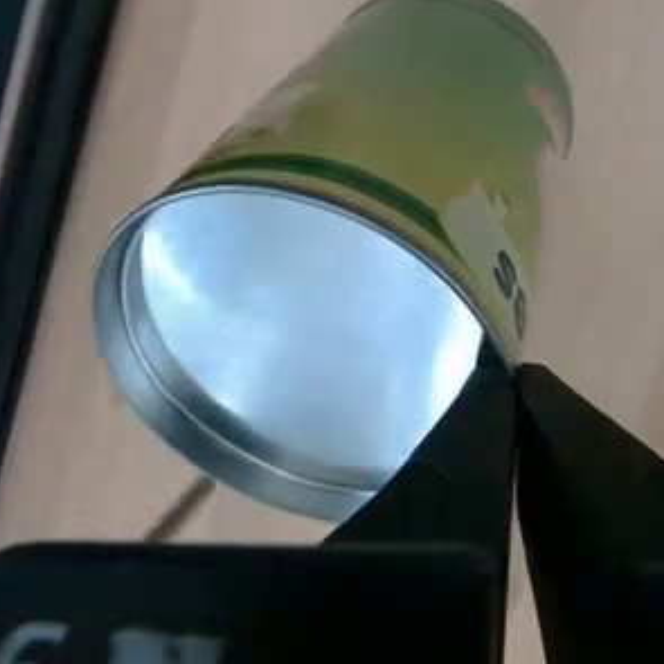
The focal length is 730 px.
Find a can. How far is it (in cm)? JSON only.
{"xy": [313, 277], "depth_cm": 11.3}
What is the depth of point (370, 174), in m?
0.094
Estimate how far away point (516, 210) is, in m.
0.115
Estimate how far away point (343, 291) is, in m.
0.114
